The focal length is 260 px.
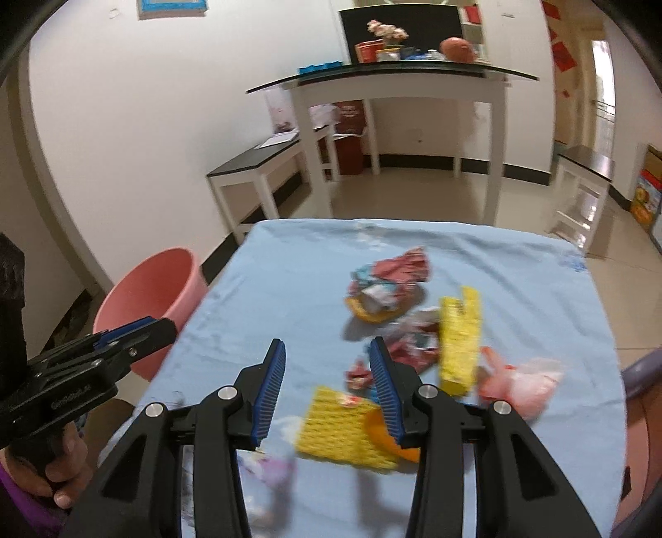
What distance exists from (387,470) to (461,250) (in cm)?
25.7

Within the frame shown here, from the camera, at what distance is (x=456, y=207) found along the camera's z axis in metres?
1.289

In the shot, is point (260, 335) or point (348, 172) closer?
point (260, 335)

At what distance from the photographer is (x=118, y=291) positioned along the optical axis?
350 mm

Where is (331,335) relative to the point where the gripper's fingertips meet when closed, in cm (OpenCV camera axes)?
(0.1, 1.8, 11.9)

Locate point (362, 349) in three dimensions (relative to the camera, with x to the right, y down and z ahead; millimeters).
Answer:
(31, 64, 230)

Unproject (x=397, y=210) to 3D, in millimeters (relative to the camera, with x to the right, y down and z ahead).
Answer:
(386, -392, 1352)

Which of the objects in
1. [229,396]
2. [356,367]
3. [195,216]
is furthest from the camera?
[195,216]

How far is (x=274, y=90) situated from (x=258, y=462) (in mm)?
1830

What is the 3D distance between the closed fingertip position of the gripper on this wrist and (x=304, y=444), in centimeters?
9.6

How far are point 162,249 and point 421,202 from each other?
135.8 cm

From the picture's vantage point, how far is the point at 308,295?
0.964ft

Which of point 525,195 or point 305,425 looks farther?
point 525,195

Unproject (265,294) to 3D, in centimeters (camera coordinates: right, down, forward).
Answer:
(-7.8, 1.7, 30.8)

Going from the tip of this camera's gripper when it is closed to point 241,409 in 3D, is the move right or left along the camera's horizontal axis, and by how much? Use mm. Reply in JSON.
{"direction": "left", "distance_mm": 30}

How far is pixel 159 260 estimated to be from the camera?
391 millimetres

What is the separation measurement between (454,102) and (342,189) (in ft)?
3.487

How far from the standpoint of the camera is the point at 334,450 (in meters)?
0.156

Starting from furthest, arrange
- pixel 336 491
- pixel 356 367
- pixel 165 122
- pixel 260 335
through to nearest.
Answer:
pixel 165 122 > pixel 260 335 > pixel 356 367 > pixel 336 491

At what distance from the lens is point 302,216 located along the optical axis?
4.822 ft

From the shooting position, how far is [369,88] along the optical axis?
0.565 meters

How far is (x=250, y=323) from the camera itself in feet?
0.911

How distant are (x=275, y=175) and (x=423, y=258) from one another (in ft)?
5.081

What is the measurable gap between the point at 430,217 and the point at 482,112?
3.240 feet

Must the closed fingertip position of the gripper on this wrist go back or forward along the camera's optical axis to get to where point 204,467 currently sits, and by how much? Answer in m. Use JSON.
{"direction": "back", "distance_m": 0.085}

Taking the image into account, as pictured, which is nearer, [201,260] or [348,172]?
[201,260]

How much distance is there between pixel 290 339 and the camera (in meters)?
0.254
